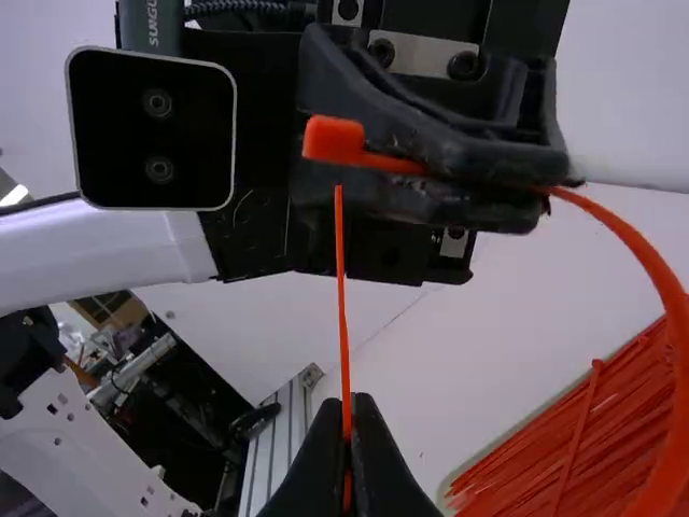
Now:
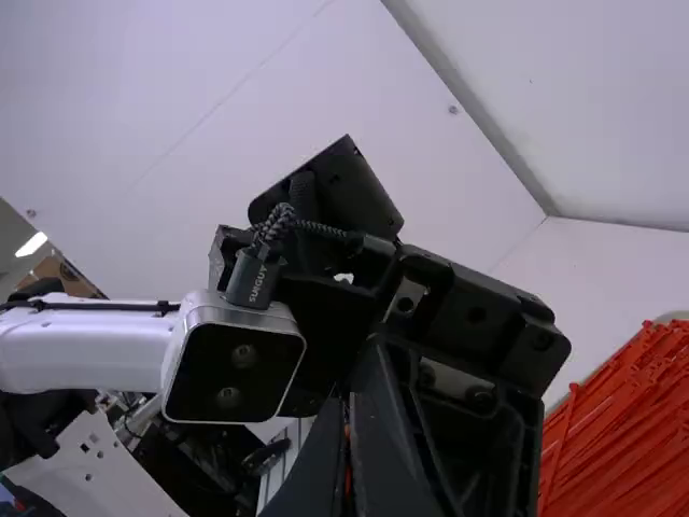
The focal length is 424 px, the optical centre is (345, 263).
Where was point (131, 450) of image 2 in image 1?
[117, 407]
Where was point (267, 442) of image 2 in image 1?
[256, 405]
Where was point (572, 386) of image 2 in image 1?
[595, 362]
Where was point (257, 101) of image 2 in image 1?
hidden
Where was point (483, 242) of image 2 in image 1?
hidden
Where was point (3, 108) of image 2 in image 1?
out of view
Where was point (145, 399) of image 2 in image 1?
[133, 355]
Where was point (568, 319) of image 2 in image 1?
[588, 290]
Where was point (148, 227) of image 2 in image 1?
hidden
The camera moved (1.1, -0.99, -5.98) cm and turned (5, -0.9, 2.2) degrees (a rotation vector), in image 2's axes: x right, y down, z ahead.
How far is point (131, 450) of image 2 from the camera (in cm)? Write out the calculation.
In image 1: (117, 407)
Lens distortion: small
With the camera's turn undone = (117, 407) rotated by (-5, 0.9, -2.2) degrees = (124, 457)
Shift in x = 124 - 131 = -7 px, too small to triangulate
Depth by eye ~ 183.0 cm
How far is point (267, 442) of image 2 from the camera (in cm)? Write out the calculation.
In image 1: (256, 405)
Lens distortion: small
With the camera's turn undone = (256, 405) rotated by (-5, 0.9, -2.2) degrees = (266, 450)
Shift in y = 450 - 442 = 8 px, too small to triangulate
Depth by eye ~ 90.8 cm
